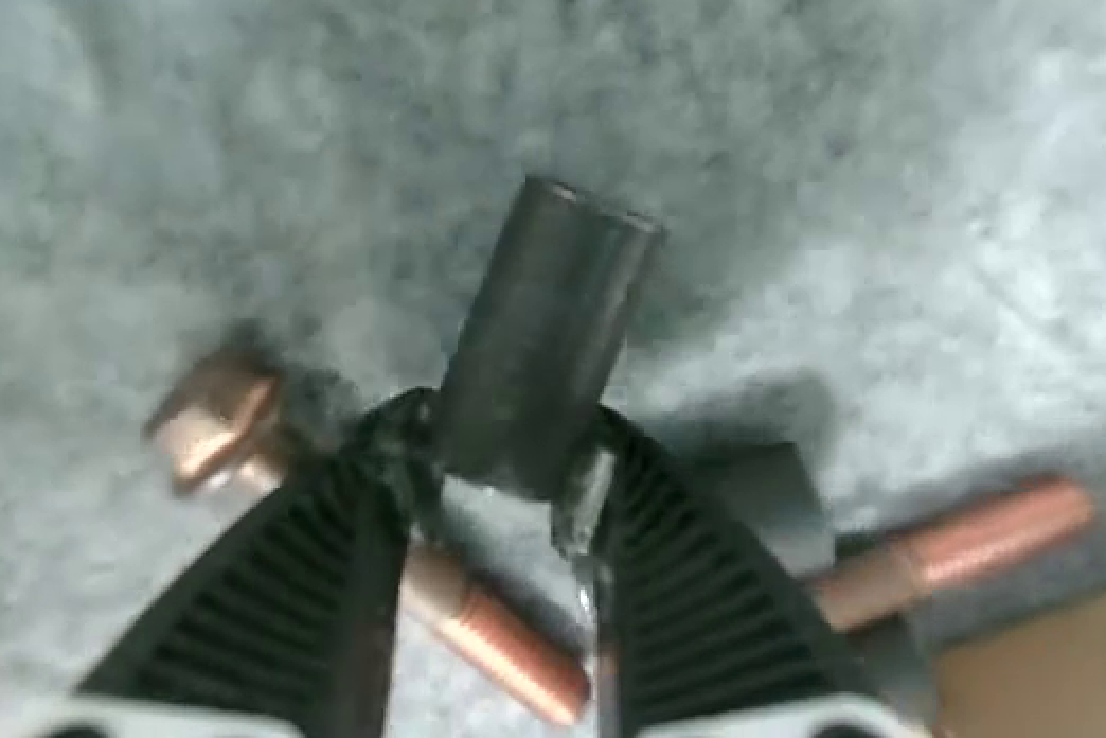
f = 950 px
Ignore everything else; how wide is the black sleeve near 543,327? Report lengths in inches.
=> 0.7 inches.
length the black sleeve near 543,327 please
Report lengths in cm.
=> 3.6 centimeters.
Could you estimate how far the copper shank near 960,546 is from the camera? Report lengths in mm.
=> 138 millimeters.
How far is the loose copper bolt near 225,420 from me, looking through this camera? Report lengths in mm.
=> 113 millimeters.
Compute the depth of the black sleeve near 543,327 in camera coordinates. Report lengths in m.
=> 0.107 meters.
